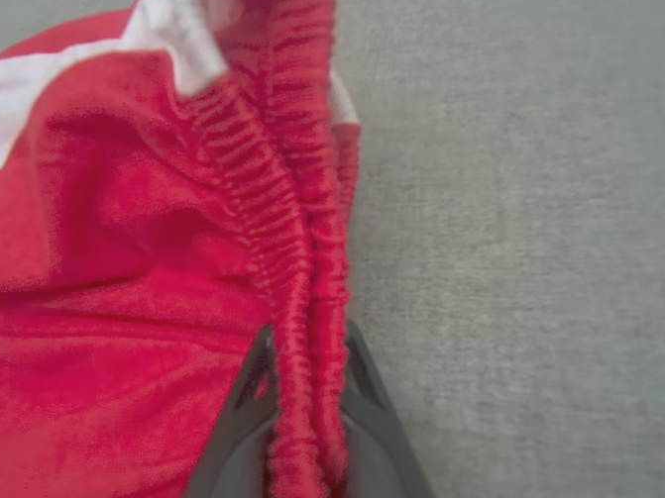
<question>the depth at pixel (x=307, y=144), in metres? A rough figure will do.</question>
<answer>0.09</answer>
<question>Work out how far pixel (x=228, y=161) is from the camera's viewpoint. Answer in metres. A rough figure will do.</question>
<answer>0.08</answer>
<question>whether pixel (x=400, y=114) is farther from the viewer than pixel (x=19, y=467)</question>
<answer>Yes.</answer>
<question>Does pixel (x=314, y=433) fall at a range of less than 0.056 meters from the camera?</question>
<answer>No.</answer>
<question>Camera-to-pixel (x=121, y=175) range, in metres? A rough figure will do.</question>
<answer>0.10</answer>
<question>I'd like the distance from the camera to pixel (x=471, y=246). Answer in metres. A rough figure will do.</question>
<answer>0.10</answer>
